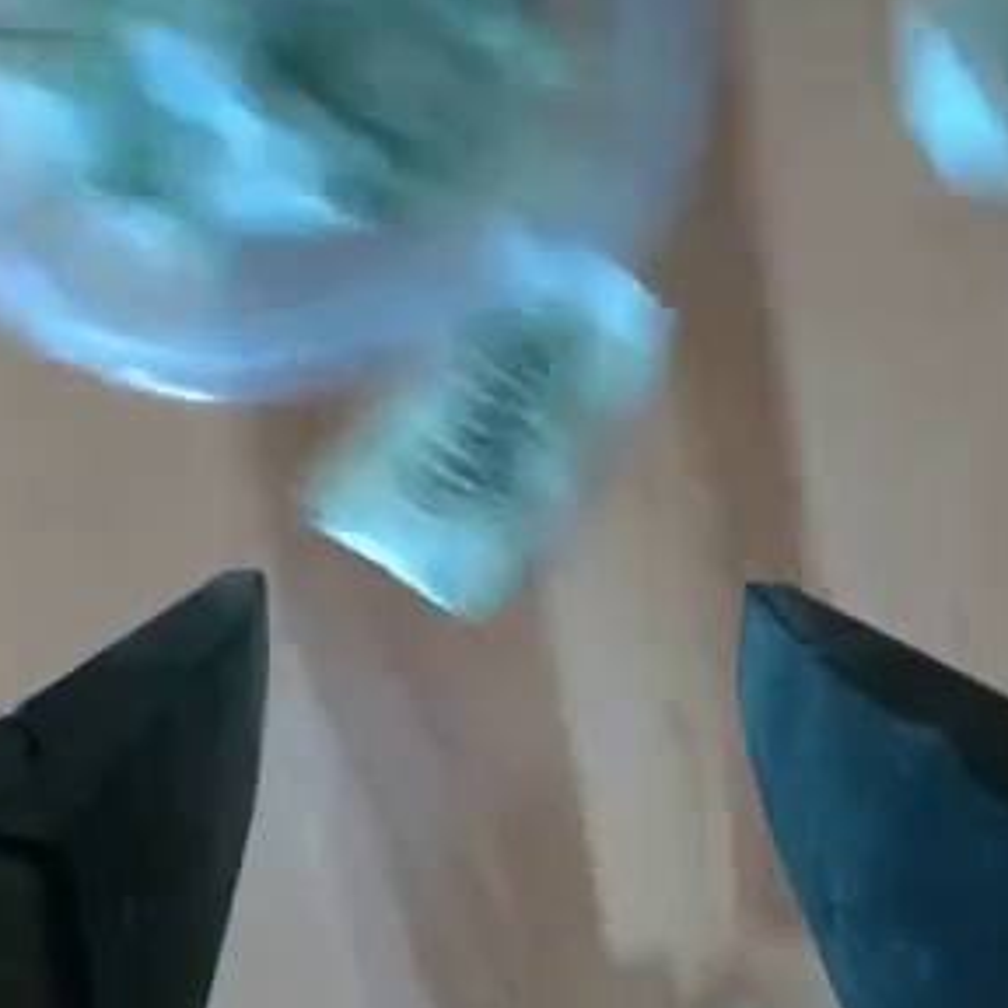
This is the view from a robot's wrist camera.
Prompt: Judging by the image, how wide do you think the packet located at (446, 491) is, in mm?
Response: 32 mm

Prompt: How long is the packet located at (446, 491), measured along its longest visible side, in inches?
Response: 2.4 in

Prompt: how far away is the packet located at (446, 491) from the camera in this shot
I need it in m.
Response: 0.184 m

